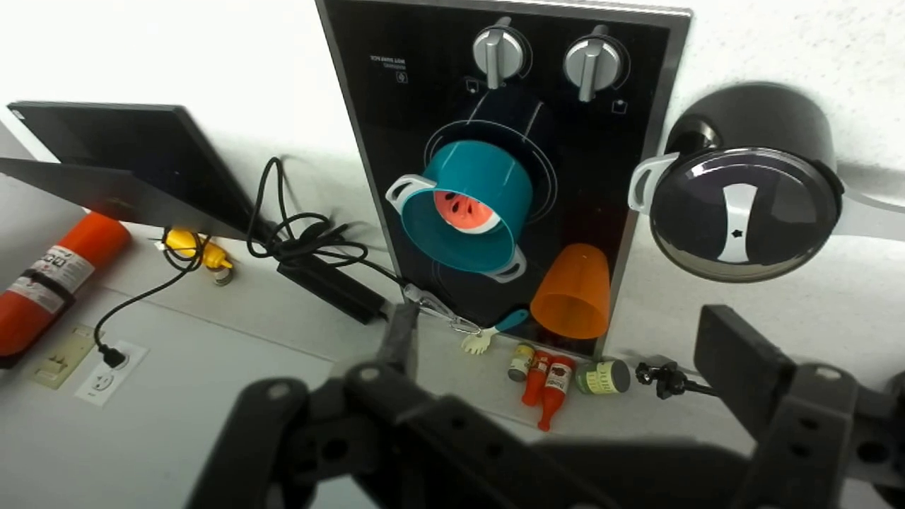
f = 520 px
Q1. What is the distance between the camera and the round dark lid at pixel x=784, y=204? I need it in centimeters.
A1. around 33.6 centimeters

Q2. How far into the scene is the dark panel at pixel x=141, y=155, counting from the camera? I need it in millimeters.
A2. around 754 millimeters

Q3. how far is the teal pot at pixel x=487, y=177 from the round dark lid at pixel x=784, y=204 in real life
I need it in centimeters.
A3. around 22.6 centimeters

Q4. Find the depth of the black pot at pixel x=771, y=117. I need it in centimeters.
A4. around 33.8 centimeters

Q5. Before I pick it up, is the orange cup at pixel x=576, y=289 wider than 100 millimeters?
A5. no

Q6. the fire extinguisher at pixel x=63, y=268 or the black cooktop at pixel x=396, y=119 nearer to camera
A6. the black cooktop

